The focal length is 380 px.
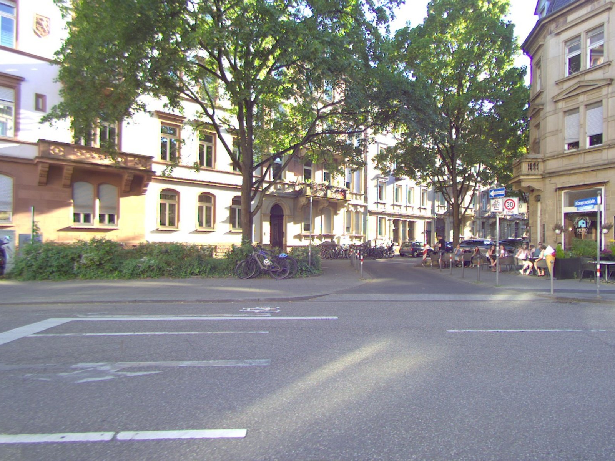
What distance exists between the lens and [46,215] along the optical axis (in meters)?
19.0

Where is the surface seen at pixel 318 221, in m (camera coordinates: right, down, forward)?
(0.92, -0.68, 31.36)

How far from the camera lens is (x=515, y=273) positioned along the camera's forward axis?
51.1 ft

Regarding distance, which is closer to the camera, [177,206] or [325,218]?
[177,206]

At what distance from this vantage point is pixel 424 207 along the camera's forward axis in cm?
4229

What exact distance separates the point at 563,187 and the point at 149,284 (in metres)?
19.1

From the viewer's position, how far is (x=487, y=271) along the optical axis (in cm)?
1646

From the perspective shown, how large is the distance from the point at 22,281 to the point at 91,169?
9.80 metres

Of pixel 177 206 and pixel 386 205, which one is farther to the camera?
pixel 386 205

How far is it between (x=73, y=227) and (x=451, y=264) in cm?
2008

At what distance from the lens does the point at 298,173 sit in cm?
2996

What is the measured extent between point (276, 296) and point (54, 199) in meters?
15.2

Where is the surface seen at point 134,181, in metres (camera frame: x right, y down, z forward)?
(-9.71, -2.62, 21.64)

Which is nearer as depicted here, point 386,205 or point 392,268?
point 392,268

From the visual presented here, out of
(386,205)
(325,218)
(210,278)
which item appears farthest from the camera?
(386,205)

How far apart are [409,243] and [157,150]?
21.7 metres

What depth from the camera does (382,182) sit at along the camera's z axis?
122 ft

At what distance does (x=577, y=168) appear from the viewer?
701 inches

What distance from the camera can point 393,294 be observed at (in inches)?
416

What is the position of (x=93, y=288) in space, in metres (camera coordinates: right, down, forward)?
(-6.01, 1.57, 10.85)

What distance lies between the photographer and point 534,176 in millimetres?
19807

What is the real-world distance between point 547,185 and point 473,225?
33.1 m

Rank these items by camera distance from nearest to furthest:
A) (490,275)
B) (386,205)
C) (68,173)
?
(490,275) → (68,173) → (386,205)
